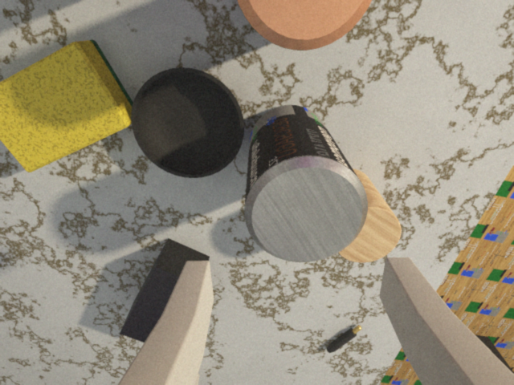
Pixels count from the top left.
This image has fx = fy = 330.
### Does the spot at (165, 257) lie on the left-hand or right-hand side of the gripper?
left

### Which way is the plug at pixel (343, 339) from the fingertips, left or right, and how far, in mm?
right by 84 millimeters

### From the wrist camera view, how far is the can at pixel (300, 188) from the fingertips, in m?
about 0.059 meters

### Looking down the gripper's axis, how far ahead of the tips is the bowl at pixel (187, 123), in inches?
about 6.9 inches

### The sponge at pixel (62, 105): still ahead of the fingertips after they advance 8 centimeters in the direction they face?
yes

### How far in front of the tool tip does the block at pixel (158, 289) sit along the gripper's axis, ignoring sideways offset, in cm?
about 13.9 centimeters

